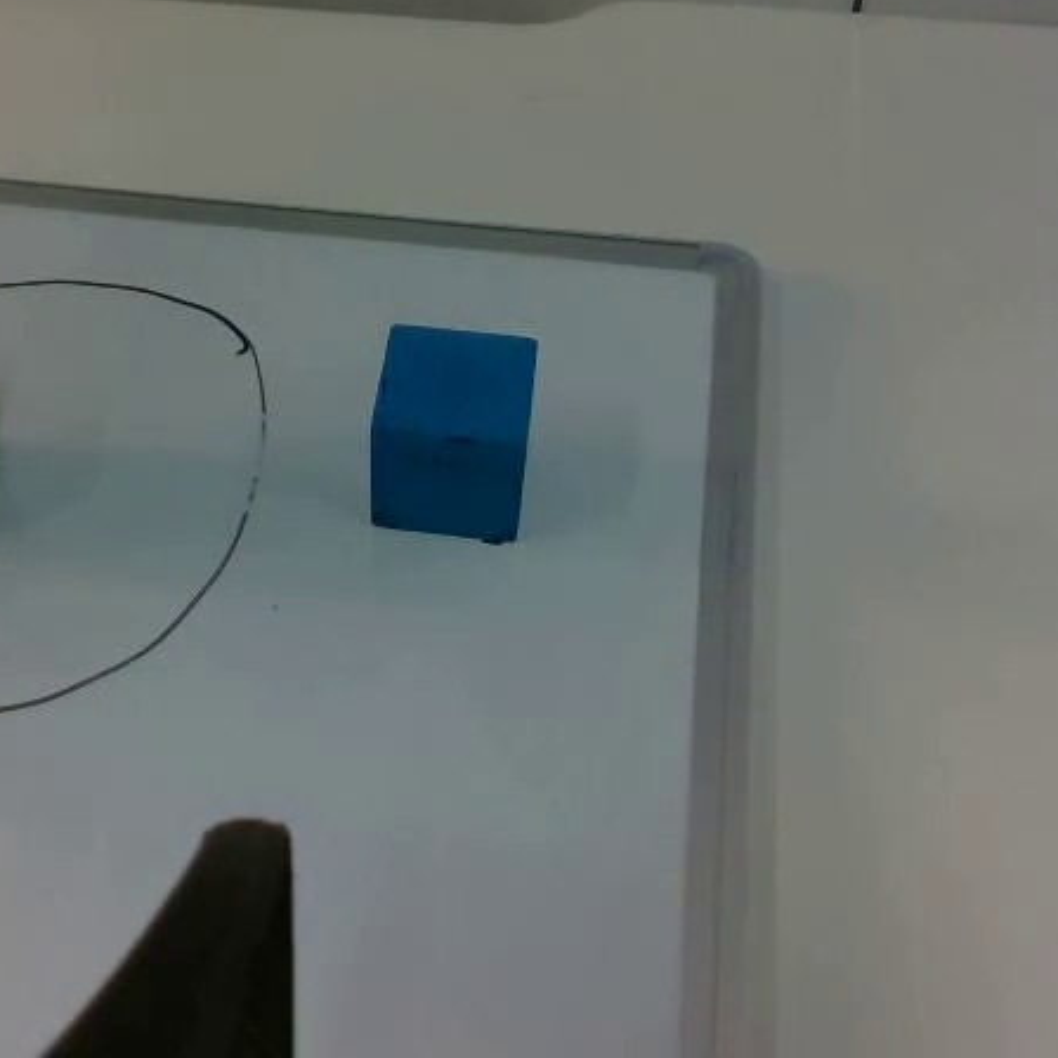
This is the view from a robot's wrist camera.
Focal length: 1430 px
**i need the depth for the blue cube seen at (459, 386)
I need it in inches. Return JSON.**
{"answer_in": 17.7}

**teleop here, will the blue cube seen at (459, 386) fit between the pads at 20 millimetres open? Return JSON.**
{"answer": false}

